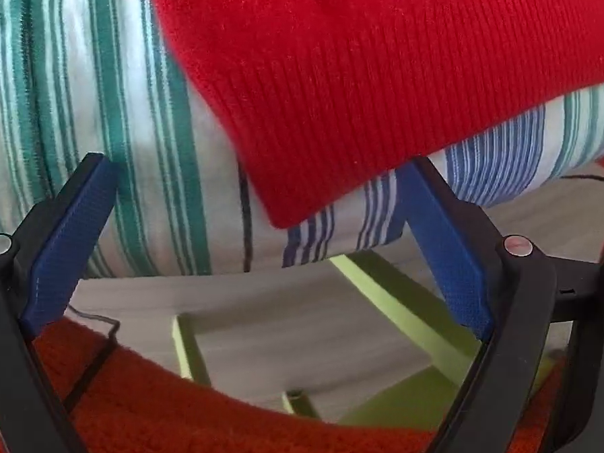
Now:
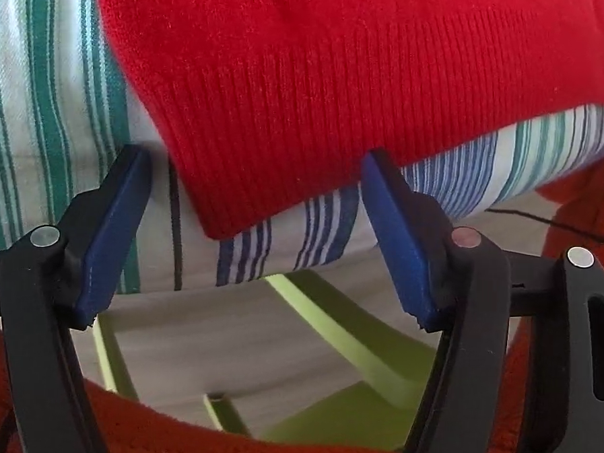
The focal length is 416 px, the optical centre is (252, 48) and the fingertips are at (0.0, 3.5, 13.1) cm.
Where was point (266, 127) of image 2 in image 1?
[319, 115]
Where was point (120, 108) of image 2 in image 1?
[182, 107]
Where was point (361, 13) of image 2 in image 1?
[397, 1]
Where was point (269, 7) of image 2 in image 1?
[311, 3]
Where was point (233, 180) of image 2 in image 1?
[293, 167]
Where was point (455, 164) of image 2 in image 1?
[504, 139]
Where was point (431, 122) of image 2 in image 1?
[476, 100]
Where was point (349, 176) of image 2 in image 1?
[401, 157]
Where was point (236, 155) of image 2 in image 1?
[294, 142]
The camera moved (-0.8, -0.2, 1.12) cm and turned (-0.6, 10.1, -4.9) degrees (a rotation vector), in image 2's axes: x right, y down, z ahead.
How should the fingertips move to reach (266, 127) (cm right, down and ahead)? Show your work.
Match in image 1: (319, 115)
Lens distortion: small
Without the rotation = (319, 115) rotated by (0.6, -10.1, 4.9) degrees = (239, 112)
Shift in x = 239 - 266 = -27 px
Pixels from centre = 239 - 252 = -13 px
Depth = (focal length * move right - pixels from centre * move ahead) / shift = (416 * (-0.8) - (-13) * 1.12) / (-27) = (-332.8 - (-14.56)) / (-27) = -318.24 / (-27) = 11.8 cm
Right of the camera = (x - centre x) * depth / focal length = (266 - 252) * 11.8 / 416 = 0.4 cm
Down from the camera = (y - centre y) * depth / focal length = (127 - 48) * 11.8 / 416 = 2.2 cm
Offset = (right, down, depth) - fingertips = (0.4, 2.2, 11.8) - (0.0, 3.5, 13.1) = (0.4, -1.3, -1.3) cm
Is that point where the fingertips would close? maybe
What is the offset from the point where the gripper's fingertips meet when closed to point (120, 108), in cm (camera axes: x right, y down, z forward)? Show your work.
Match in image 1: (182, 107)
Lens distortion: too large to triangulate
Estimated depth: about 11.1 cm
Right of the camera: about -3.7 cm
Down from the camera: about 1.7 cm
Offset = (right, down, depth) - fingertips = (-3.7, 1.7, 11.1) - (0.0, 3.5, 13.1) = (-3.7, -1.8, -2.0) cm
Is that point where the fingertips would close? no
